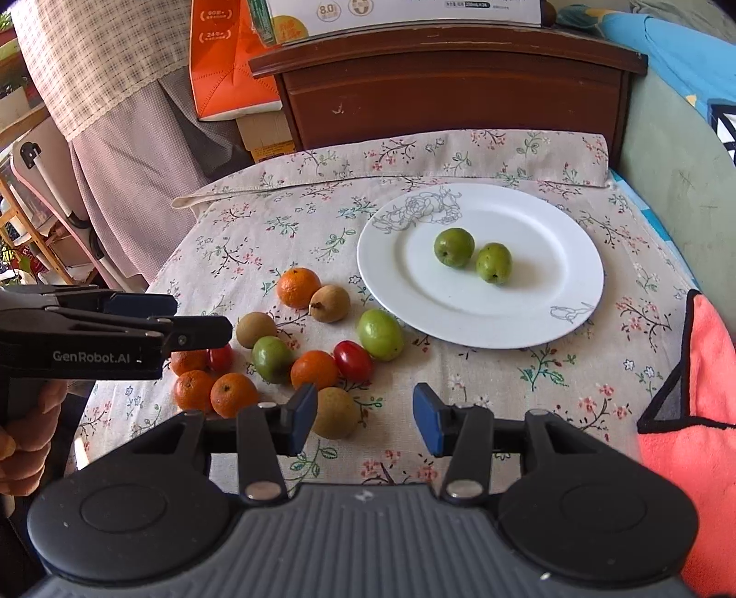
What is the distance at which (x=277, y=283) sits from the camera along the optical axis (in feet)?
0.87

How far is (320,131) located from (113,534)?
45.6cm

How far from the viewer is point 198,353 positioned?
23.0cm

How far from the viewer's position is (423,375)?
0.681 ft

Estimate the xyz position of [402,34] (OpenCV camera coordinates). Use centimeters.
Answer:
(4.1, -29.6, 27.8)

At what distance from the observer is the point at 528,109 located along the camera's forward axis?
0.33 meters

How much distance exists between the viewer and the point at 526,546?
1.55 inches

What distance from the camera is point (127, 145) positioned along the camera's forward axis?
44.5 cm

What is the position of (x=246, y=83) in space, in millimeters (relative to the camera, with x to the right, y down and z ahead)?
(-183, -355, 427)

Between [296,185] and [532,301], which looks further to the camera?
[296,185]

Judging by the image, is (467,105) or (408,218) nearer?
(408,218)

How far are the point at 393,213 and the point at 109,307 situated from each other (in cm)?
24.8

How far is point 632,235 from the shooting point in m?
0.27

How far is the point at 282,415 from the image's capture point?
0.314ft

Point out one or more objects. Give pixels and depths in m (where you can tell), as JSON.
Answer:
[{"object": "white plate", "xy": [575, 295], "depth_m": 0.217}, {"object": "orange-pink cloth", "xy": [690, 391]}, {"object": "floral cloth", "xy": [258, 230], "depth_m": 0.354}]

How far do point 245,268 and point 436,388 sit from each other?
21.6 cm

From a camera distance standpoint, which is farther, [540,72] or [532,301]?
[540,72]

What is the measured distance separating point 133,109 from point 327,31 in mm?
358
